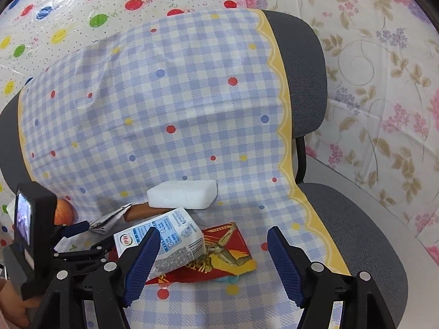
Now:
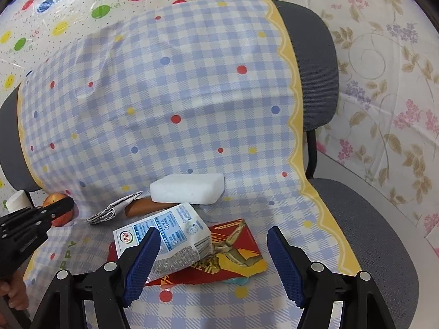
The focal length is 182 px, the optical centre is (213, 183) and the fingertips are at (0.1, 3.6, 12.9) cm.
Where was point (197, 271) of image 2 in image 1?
[191, 270]
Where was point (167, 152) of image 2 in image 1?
[162, 160]
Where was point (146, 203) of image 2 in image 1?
[144, 208]
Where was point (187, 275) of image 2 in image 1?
[182, 274]
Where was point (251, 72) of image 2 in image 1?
[241, 83]
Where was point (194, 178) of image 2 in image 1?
[189, 184]
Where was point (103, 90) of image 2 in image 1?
[102, 101]
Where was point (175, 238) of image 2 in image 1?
[171, 240]
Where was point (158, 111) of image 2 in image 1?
[154, 121]
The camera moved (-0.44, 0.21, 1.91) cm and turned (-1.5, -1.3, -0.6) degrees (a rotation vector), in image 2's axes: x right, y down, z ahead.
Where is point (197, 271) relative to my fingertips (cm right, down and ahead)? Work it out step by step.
Match in image 1: (191, 270)
Lens distortion: small
Corrected for the turn = (191, 270) rotated by (1.5, 1.3, 0.6) degrees = (195, 264)
Shift in y = 264 − 271 = -7 px, too small to triangulate
Depth ≈ 18.6 cm
Right of the camera ≈ -1.7 cm
Down from the camera ≈ 9.8 cm
From the fingertips = (right, down, depth) − fingertips = (-1.7, 9.8, 18.6) − (0.1, 3.6, 12.9) = (-1.8, 6.2, 5.7) cm
Would closing now pinch that exact spot? no
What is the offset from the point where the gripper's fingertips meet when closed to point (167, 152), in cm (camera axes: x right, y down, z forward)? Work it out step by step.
Match in image 1: (162, 160)
Lens distortion: small
Corrected for the turn = (162, 160) rotated by (1.5, 1.3, 0.6) degrees = (167, 155)
Shift in y = 155 − 152 = 3 px, too small to triangulate
Depth ≈ 29.5 cm
Right of the camera ≈ -7.7 cm
Down from the camera ≈ -5.3 cm
From the fingertips = (right, down, depth) − fingertips = (-7.7, -5.3, 29.5) − (0.1, 3.6, 12.9) = (-7.8, -8.9, 16.6) cm
Would closing now pinch that exact spot? no
